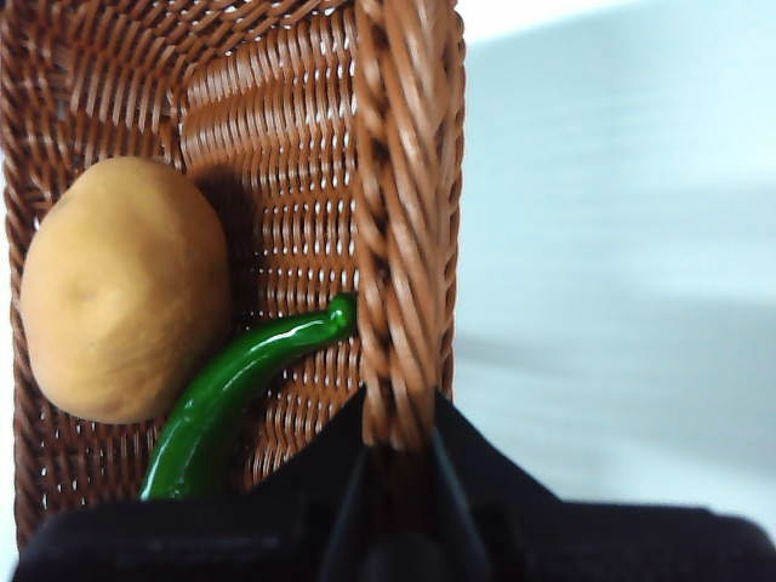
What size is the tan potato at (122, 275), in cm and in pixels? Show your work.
Real size ≈ 8.3 cm
Edges: (113, 159), (134, 422)
Size in the image = √((134 − 113)² + (422 − 159)²) = 264 px
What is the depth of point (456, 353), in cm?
30.0
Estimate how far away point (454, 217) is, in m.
0.121
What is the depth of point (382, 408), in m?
0.102
